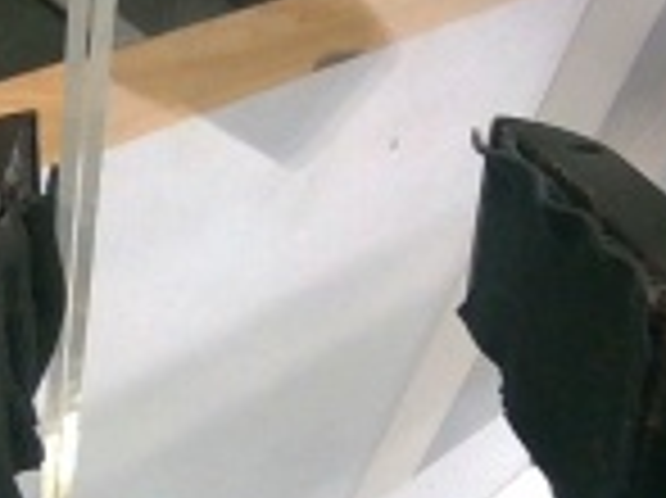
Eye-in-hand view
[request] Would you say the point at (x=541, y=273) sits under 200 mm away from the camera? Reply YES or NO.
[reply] YES
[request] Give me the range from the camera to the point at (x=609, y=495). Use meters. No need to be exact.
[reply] Roughly 0.09 m.
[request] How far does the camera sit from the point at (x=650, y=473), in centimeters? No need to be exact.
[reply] It's 8 cm away.
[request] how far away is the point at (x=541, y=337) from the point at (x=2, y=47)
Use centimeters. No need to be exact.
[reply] About 168 cm.
